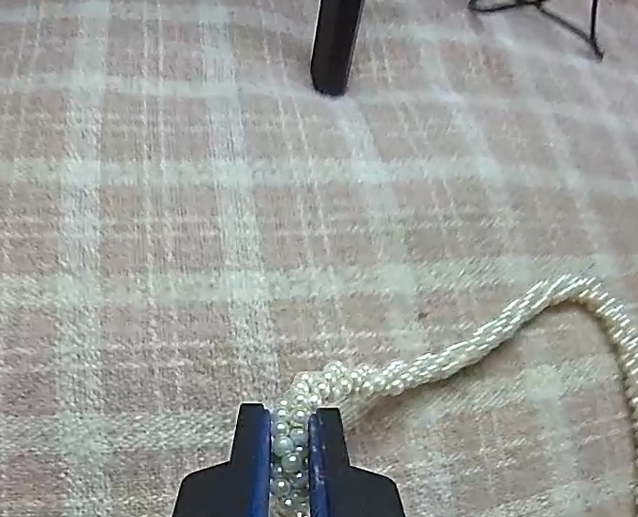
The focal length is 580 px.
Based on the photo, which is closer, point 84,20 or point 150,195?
point 150,195

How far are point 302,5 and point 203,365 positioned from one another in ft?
0.541

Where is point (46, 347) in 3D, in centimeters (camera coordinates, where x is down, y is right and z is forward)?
(2.3, -7.2, 14.2)

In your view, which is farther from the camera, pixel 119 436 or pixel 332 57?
pixel 332 57

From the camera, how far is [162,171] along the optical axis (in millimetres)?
179

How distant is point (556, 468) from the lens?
166 mm

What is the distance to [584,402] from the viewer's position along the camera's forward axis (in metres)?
0.180

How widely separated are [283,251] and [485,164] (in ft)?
0.302

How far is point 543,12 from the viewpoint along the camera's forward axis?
11.56 inches

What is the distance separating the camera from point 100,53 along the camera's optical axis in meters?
0.196

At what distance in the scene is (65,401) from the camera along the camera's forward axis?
0.137m

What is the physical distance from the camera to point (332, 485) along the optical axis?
0.095m

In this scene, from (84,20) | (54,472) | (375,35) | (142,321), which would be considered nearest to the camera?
(54,472)

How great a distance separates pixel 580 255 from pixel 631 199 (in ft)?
0.184

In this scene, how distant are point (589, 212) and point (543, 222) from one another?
0.095 ft

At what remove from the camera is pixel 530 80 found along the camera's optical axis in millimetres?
256

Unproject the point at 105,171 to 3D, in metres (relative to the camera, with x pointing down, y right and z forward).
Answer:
(-0.027, -0.066, 0.173)

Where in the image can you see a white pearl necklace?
[633, 397]
